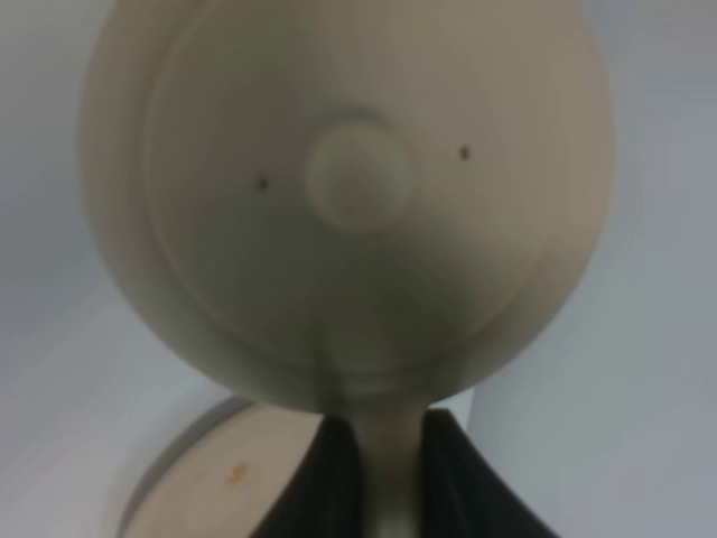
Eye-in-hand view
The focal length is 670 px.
the tan disc at pixel 212,475 depth (mm)	288
point 76,129 camera distance (mm)	183
camera-to-point 96,372 distance (mm)	225
point 568,447 minus point 124,424 depth (mm)	232
depth of point 103,457 (mm)	245
point 643,433 z distance from camera (mm)	423
